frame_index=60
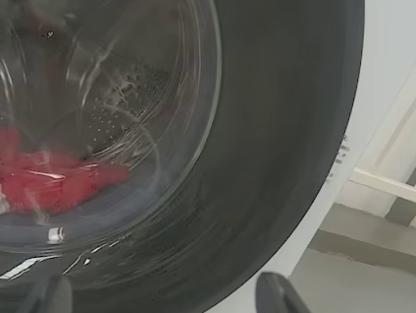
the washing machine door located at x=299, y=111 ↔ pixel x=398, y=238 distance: 132 cm.
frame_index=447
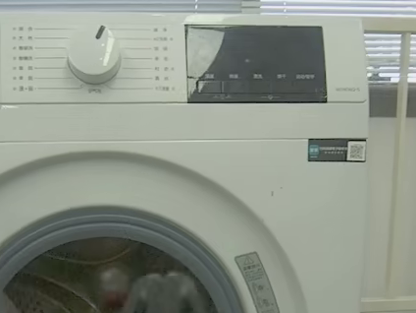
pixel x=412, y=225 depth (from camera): 149 cm.
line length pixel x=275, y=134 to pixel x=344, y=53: 12 cm.
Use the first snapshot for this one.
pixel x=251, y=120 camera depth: 36 cm.
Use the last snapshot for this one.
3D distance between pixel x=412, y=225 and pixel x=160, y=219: 119 cm.
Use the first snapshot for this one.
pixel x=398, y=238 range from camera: 153 cm.
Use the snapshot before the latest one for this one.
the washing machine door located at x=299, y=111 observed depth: 35 cm.
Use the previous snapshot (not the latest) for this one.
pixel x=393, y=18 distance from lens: 38 cm.
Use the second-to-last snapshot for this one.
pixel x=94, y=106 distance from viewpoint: 43 cm.
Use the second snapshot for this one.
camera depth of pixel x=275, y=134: 52 cm.
